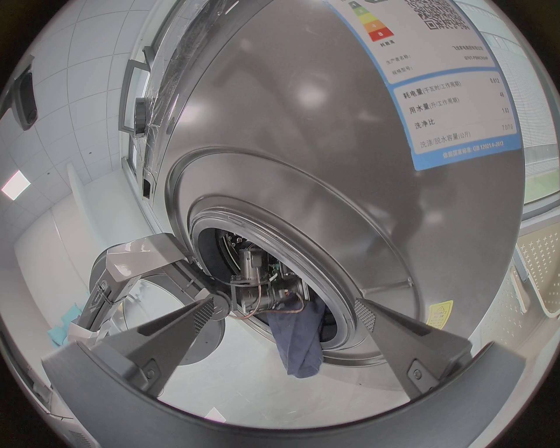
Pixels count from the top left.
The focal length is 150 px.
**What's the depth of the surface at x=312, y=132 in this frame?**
69 mm

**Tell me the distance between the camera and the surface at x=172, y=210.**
255 mm

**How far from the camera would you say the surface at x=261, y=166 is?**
100 mm

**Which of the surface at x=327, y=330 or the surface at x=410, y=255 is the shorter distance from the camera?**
The surface at x=410, y=255

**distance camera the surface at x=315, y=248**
119 mm

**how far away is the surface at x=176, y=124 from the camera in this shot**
114 mm

